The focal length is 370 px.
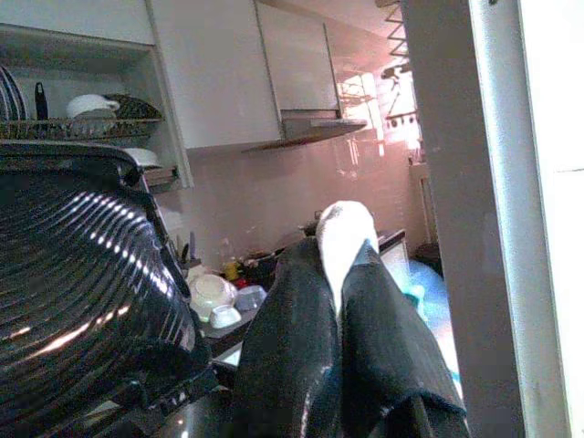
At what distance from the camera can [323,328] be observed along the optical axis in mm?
62

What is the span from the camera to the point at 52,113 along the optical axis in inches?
41.84

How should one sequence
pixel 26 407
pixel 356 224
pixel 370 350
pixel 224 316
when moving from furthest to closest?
pixel 224 316 → pixel 26 407 → pixel 356 224 → pixel 370 350

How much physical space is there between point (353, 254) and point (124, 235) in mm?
469

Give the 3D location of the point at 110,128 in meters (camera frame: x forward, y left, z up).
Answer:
(1.047, 0.521, 0.257)

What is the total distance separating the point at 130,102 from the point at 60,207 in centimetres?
75.6

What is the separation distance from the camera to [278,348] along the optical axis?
0.061m

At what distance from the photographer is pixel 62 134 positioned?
99.8cm

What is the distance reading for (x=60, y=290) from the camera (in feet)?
1.362

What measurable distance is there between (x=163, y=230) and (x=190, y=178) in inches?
24.45

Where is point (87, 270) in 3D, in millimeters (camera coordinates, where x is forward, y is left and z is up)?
(439, 247, -61)

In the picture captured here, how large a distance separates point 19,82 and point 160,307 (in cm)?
91.1

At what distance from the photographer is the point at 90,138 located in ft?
3.374

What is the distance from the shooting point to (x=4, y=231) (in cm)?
39.8

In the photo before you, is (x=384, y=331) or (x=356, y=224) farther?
(x=356, y=224)

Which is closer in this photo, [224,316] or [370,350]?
[370,350]

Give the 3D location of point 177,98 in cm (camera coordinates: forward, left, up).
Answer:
(118.1, 37.4, 38.5)

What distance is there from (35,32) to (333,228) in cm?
111.5

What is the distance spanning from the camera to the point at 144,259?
49.8 centimetres

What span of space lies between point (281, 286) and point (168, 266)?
49.5cm

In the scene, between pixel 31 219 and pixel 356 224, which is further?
pixel 31 219

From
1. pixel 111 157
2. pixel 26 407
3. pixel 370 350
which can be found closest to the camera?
pixel 370 350

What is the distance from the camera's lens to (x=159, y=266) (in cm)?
51.4
